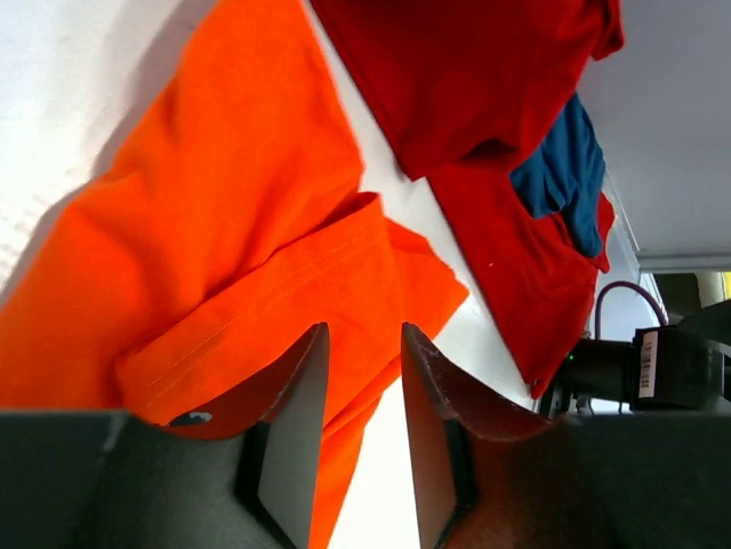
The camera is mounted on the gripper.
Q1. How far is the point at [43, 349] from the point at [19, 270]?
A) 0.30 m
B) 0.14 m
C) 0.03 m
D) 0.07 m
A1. C)

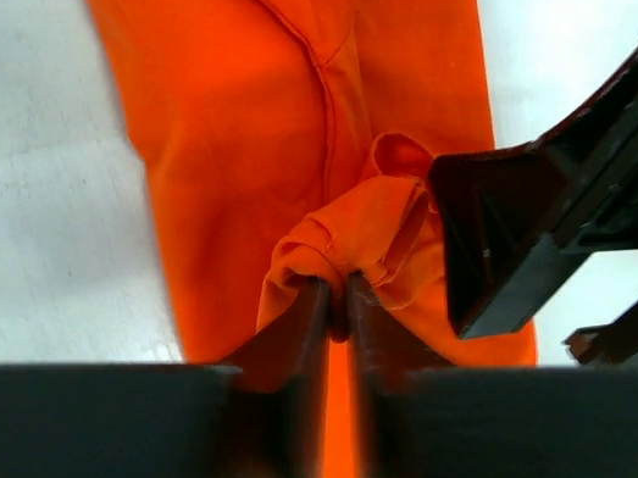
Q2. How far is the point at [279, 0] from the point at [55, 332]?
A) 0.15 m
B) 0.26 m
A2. A)

